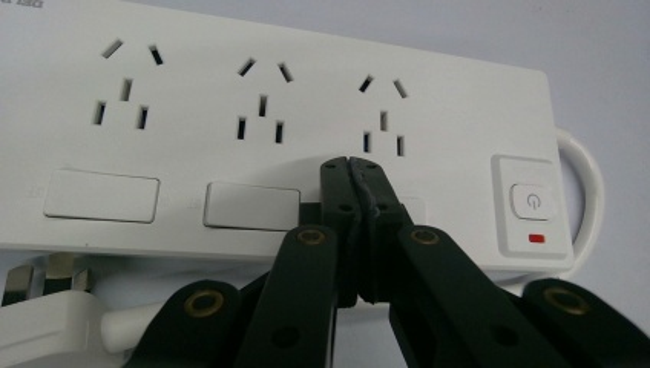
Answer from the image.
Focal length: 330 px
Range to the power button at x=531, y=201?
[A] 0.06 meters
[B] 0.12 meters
[B] 0.12 meters
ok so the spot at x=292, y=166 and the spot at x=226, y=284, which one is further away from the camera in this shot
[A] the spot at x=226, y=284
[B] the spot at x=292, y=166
[B] the spot at x=292, y=166
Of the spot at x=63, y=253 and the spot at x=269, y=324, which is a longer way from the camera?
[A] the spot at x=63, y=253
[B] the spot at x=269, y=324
[A] the spot at x=63, y=253
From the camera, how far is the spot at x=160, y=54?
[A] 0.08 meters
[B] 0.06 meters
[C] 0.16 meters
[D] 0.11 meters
[D] 0.11 meters
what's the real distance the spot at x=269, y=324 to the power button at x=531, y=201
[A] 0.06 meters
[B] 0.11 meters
[B] 0.11 meters
